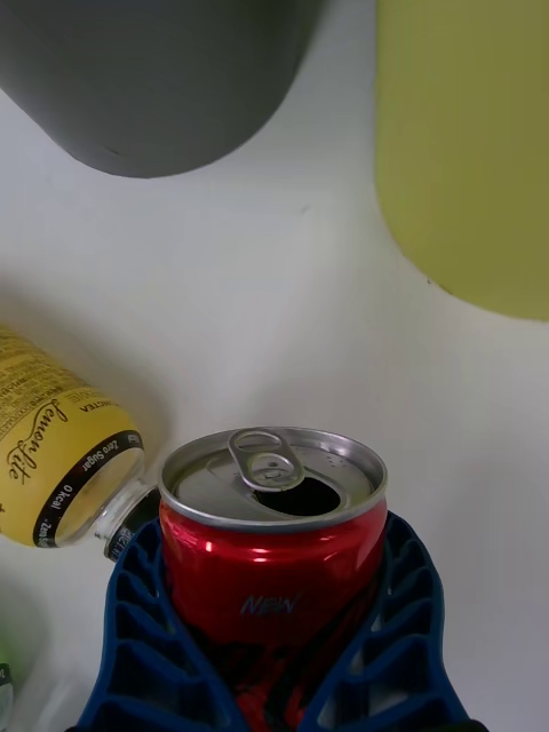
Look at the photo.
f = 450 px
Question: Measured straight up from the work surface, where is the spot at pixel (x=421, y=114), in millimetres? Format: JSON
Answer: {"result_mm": 94}

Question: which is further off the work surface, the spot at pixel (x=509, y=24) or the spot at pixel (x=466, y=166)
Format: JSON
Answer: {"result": "spot at pixel (x=509, y=24)"}

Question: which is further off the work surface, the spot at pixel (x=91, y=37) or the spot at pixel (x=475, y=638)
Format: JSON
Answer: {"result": "spot at pixel (x=91, y=37)"}

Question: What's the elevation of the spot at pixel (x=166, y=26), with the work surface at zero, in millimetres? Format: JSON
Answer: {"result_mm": 86}

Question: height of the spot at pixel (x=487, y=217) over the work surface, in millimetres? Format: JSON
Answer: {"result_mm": 74}

